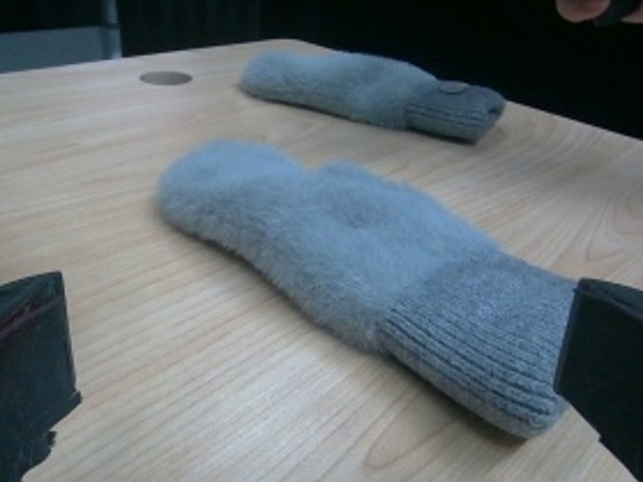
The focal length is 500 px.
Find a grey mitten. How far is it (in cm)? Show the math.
Position in the image: (369, 88)
Edges: (252, 61), (497, 119)
Span in pixels = √((497 - 252)² + (119 - 61)²) = 252 px
True span ≈ 21.2 cm
Depth = focal length · true span / span in pixels = 500 · 21.2 / 252 = 42.1 cm
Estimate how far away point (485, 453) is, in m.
0.161
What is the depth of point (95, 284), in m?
0.218
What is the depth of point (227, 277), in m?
0.228
